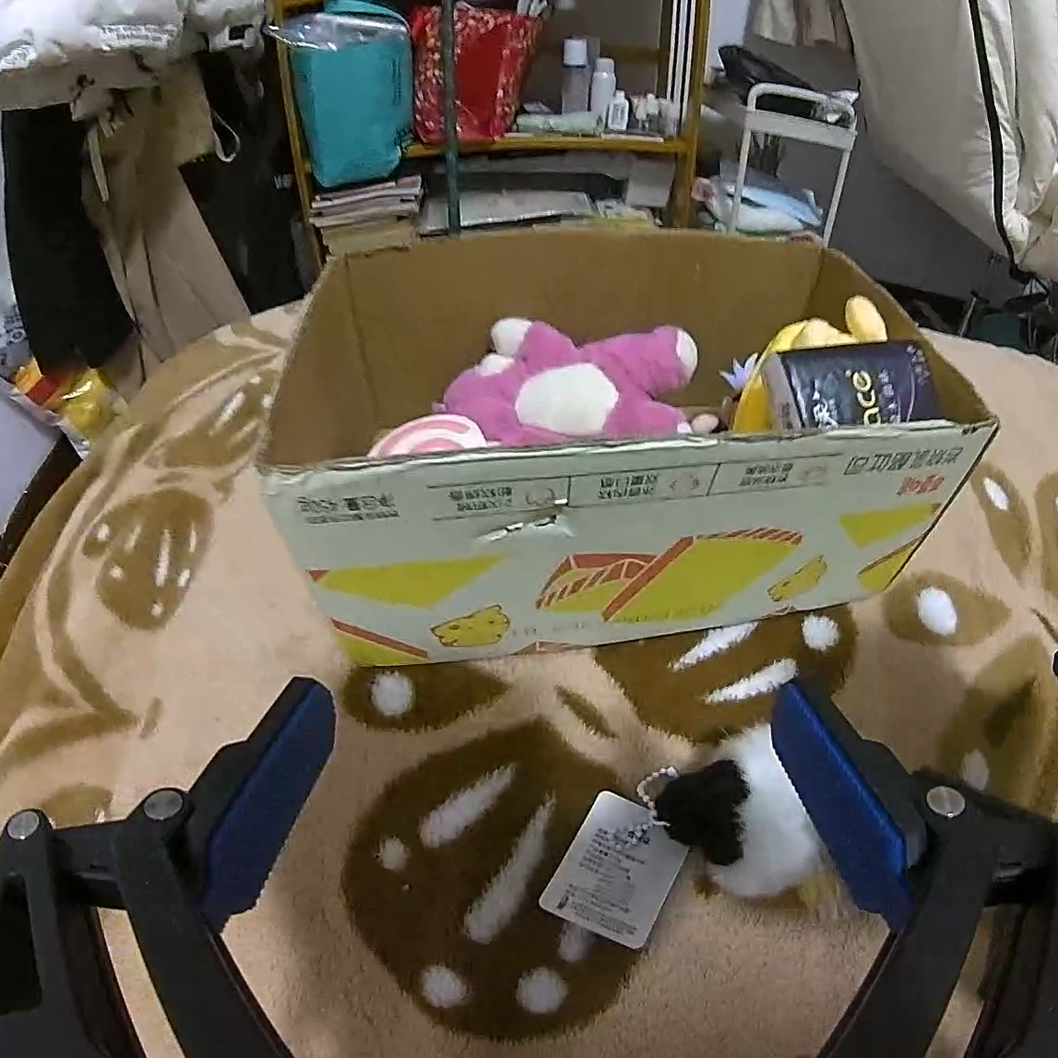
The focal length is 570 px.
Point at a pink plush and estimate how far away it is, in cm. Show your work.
Pixel: (563, 384)
Edges: (457, 378), (671, 390)
Apparent size = √((671 − 457)² + (390 − 378)²) = 214 px
True size ≈ 9.6 cm
Distance = focal length × true size / apparent size = 570 × 9.6 / 214 = 25.6 cm
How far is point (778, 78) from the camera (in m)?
0.59
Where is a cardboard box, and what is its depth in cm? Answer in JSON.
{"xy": [609, 550], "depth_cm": 16.9}
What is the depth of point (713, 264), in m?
0.25
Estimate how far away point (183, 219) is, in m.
0.68
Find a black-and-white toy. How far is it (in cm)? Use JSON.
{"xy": [747, 831], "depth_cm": 18.2}
